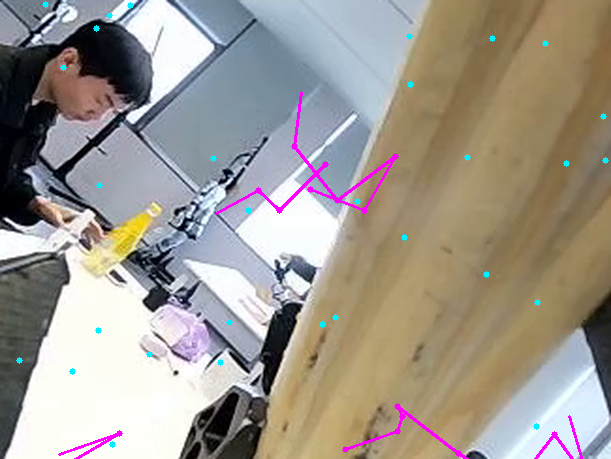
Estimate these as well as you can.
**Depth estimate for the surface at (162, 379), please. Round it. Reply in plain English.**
103 cm from the camera.

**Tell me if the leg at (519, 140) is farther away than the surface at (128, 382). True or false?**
False

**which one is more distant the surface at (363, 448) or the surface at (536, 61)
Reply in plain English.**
The surface at (363, 448) is more distant.

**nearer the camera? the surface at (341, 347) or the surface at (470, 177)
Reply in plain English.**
The surface at (470, 177), it seems.

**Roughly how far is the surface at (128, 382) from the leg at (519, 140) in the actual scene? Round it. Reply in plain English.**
93 cm

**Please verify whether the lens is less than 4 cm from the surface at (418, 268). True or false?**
False

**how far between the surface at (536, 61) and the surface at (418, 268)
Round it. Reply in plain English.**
Close to 3 cm.

